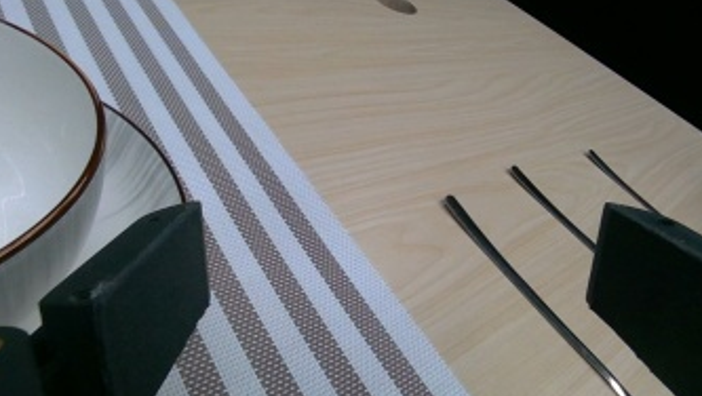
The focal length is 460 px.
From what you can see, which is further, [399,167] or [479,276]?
[399,167]

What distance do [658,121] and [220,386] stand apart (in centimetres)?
51.6

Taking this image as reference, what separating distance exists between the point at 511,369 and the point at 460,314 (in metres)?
0.031

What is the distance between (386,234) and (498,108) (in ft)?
0.671

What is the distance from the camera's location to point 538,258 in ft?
0.850

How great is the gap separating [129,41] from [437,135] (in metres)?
0.208

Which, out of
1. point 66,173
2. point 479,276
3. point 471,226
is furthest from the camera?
point 471,226

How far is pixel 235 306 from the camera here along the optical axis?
0.586ft

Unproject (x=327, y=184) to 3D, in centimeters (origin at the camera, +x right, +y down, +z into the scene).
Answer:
(-1.2, -0.7, 24.7)

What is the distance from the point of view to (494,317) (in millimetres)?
217

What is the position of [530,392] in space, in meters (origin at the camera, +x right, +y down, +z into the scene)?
(0.076, 0.083, 0.193)

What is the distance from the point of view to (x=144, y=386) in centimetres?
7.1

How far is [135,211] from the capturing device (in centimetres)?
17.2

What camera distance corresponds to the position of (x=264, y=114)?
273 mm

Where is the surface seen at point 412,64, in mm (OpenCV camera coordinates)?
(52, -115, 390)

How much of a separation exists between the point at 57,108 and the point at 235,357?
0.099 metres

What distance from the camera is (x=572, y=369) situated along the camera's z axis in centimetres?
20.9

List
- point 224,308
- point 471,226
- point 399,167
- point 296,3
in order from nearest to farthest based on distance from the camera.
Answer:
point 224,308 → point 471,226 → point 399,167 → point 296,3

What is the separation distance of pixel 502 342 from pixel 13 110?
207 mm

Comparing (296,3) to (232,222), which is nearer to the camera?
(232,222)

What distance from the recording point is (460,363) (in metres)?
0.193

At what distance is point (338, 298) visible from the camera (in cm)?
19.7

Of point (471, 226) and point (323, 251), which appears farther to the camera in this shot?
point (471, 226)
